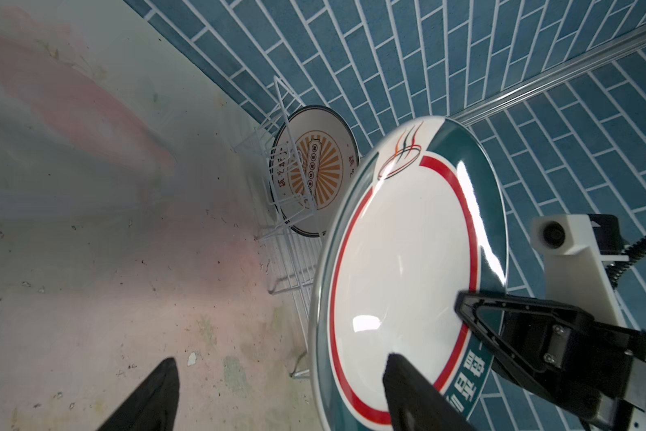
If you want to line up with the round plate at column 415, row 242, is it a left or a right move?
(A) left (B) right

B

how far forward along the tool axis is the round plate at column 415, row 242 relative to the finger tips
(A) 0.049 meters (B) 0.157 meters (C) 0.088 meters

C

